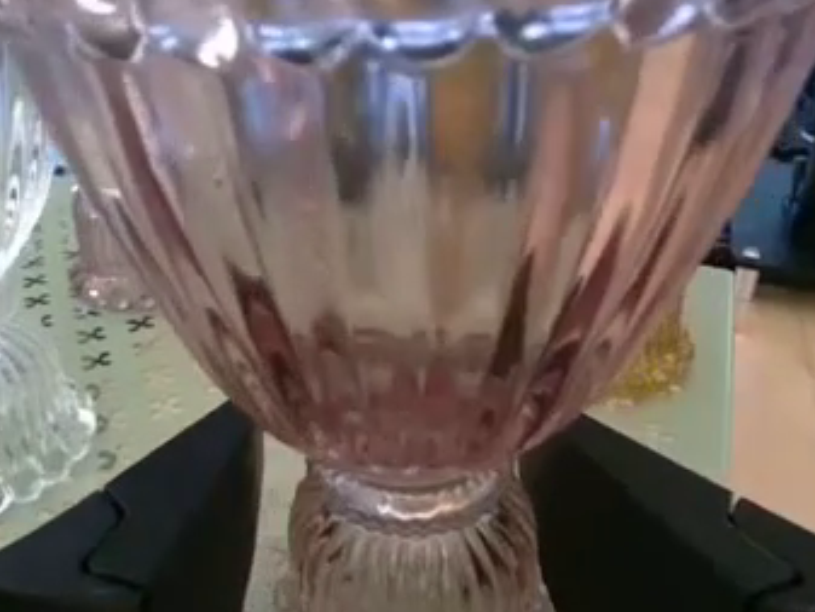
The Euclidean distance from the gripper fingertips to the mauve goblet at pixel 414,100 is 68 millimetres.
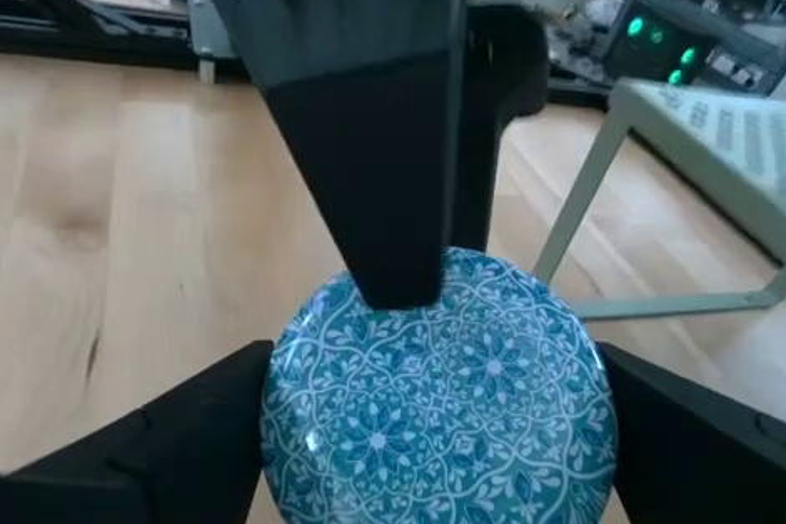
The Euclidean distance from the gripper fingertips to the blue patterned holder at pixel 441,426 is 18 millimetres.
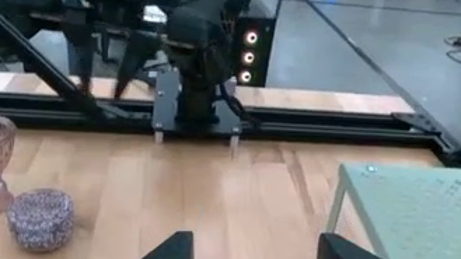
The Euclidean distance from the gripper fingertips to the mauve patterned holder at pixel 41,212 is 371 millimetres.
